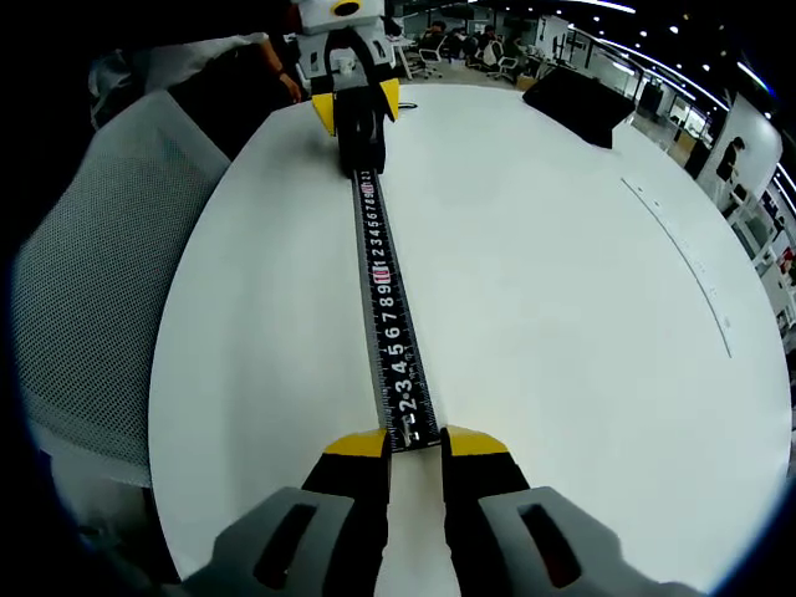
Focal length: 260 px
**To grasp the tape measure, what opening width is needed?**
I'd estimate 2.6 cm.

